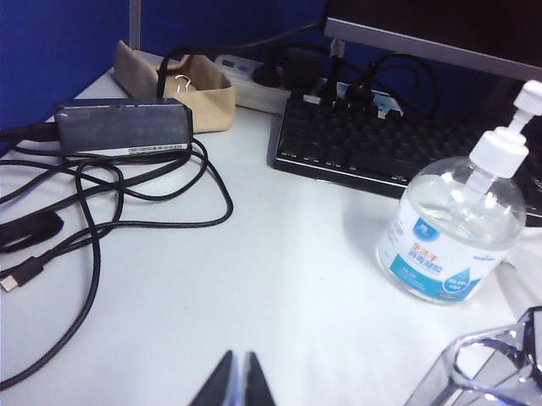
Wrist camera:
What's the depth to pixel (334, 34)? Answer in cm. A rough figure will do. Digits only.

36

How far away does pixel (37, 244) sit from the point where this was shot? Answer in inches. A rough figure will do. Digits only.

10

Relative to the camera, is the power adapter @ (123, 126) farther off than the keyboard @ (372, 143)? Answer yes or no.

No.

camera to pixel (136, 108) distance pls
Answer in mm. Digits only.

336

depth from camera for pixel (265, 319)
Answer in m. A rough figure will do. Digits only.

0.26

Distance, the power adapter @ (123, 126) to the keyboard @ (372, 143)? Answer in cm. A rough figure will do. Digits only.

25

